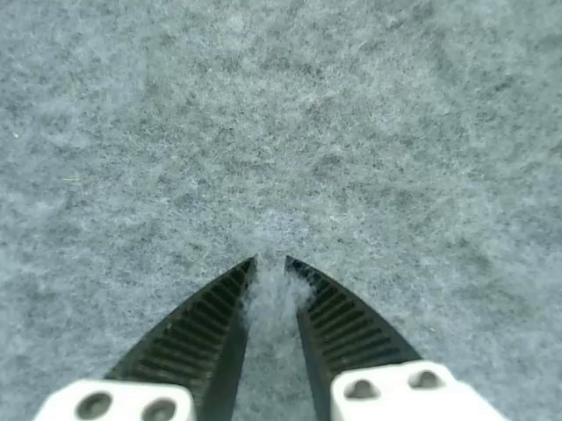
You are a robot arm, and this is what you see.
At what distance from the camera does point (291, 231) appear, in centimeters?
Roughly 13.6 cm.
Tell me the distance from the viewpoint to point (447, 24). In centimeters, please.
Roughly 13.7 cm.
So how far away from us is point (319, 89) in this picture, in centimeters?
Roughly 13.8 cm.
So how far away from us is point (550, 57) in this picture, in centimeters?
Roughly 13.5 cm.
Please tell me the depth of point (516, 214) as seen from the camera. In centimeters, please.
Roughly 13.3 cm.
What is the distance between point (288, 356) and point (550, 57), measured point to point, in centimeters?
Roughly 13.5 cm.
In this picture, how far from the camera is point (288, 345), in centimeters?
Roughly 13.2 cm.
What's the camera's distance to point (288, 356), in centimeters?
Roughly 13.3 cm.
